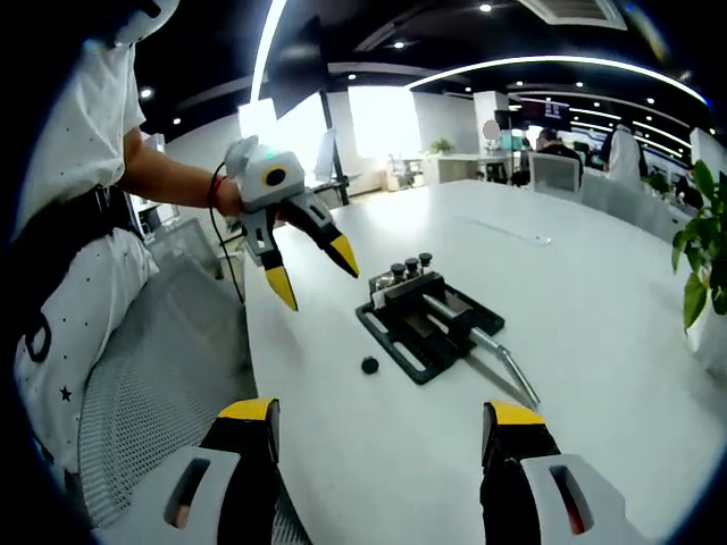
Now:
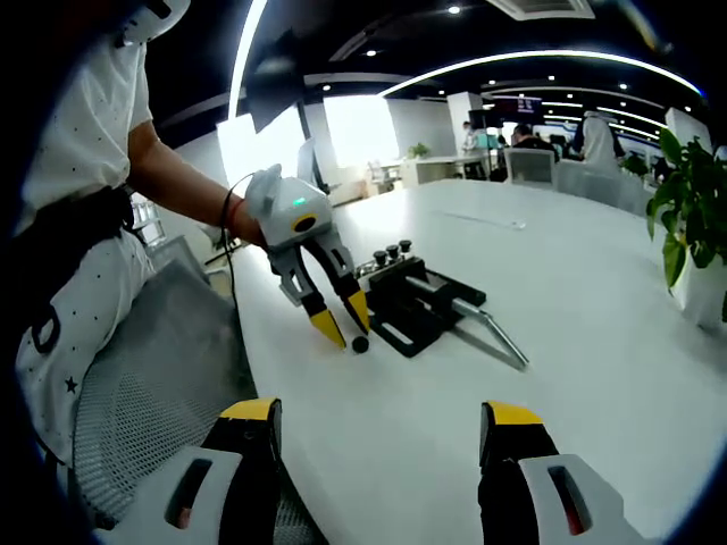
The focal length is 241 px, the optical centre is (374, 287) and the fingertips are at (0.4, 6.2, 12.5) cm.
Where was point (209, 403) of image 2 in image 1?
[211, 410]
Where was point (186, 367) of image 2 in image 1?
[189, 370]
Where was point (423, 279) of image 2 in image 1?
[441, 300]
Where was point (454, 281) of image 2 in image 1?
[473, 301]
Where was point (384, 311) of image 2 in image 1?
[397, 329]
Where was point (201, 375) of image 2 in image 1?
[204, 379]
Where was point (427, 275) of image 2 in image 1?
[446, 293]
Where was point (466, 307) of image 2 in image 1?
[484, 338]
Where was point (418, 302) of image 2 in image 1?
[434, 324]
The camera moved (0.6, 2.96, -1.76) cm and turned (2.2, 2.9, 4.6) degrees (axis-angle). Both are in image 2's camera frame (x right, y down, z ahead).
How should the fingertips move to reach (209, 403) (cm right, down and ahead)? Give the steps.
Match in image 1: (211, 410)
Lens distortion: too large to triangulate
Depth by eye ~ 20.0 cm
Right of the camera ~ -18.5 cm
Down from the camera ~ 12.9 cm
Offset = (right, down, depth) - fingertips = (-18.5, 12.9, 20.0) - (0.4, 6.2, 12.5) = (-18.9, 6.7, 7.5) cm
Would closing now pinch that exact spot? no
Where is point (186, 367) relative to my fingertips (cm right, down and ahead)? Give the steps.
Match in image 1: (189, 370)
Lens distortion: too large to triangulate
Depth by eye ~ 22.6 cm
Right of the camera ~ -23.9 cm
Down from the camera ~ 10.1 cm
Offset = (right, down, depth) - fingertips = (-23.9, 10.1, 22.6) - (0.4, 6.2, 12.5) = (-24.3, 3.9, 10.1) cm
Would closing now pinch that exact spot? no
